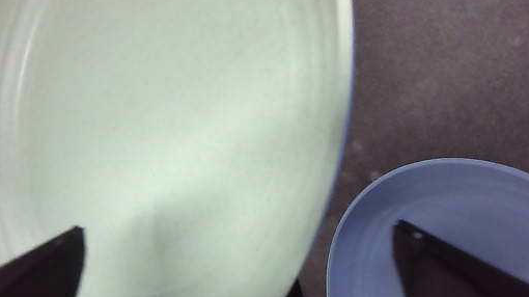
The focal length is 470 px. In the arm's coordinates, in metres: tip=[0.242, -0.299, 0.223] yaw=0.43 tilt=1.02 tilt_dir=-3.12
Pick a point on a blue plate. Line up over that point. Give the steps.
Blue plate: pixel (491, 210)
Where the gripper would land: (245, 238)
Offset right in the picture ≈ -0.038 m (measured in the arm's xy plane; from this camera angle, the point appears right of the landing spot)
Offset up in the picture ≈ -0.015 m (measured in the arm's xy plane; from this camera angle, the point appears above the landing spot)
Picture right, in the arm's axes = (cos(yaw), sin(yaw)) = (cos(0.43), sin(0.43)) = (0.909, 0.417)
Picture up, in the arm's axes = (-sin(yaw), cos(yaw)) = (-0.417, 0.909)
Move = offset right × picture right + offset up × picture up = -0.038 × (0.909, 0.417) + (-0.015) × (-0.417, 0.909) = (-0.028, -0.029) m
New position = tip + move = (0.242, -0.299) + (-0.028, -0.029) = (0.214, -0.328) m
Length of the move = √((-0.028)² + (-0.029)²) = 0.040 m
Lined up before the move (within 0.02 m)? 0.040 ≥ 0.02, so no
